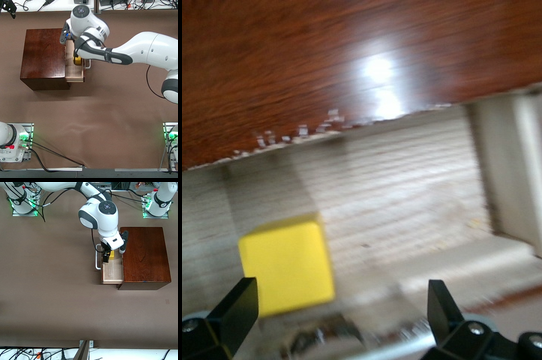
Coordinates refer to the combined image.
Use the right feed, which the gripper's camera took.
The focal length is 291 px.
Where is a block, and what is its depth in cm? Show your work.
Location: (286, 264)
Endpoints: (245, 275), (329, 254)
Apparent size = √((329 - 245)² + (275 - 254)²) = 87 px
Real size ≈ 4.8 cm
Depth = focal length · real size / apparent size = 291 · 4.8 / 87 = 16.1 cm
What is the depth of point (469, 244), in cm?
23.4
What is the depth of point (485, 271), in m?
0.197
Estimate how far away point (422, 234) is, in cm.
23.4
